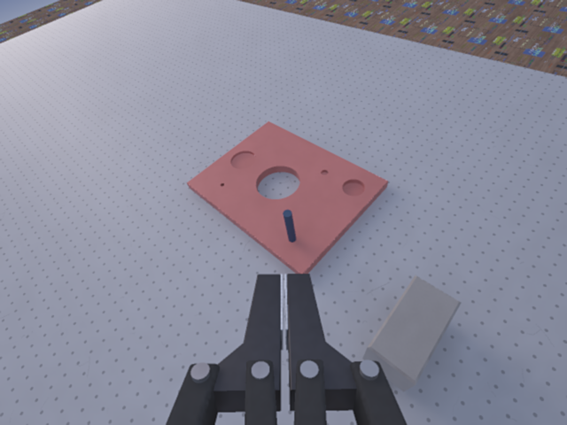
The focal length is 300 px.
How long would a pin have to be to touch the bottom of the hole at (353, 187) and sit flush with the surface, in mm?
5

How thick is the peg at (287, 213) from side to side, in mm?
7

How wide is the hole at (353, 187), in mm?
22

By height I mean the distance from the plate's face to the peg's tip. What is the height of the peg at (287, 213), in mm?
39

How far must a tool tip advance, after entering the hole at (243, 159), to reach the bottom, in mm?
3

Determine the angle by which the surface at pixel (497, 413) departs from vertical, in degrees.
90

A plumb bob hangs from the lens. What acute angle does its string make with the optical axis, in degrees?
37

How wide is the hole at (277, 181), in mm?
46

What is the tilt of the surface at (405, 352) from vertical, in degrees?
90

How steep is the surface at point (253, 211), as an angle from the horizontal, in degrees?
0

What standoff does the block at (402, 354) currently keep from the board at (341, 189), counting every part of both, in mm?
69

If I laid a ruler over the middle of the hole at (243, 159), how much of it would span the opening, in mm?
29

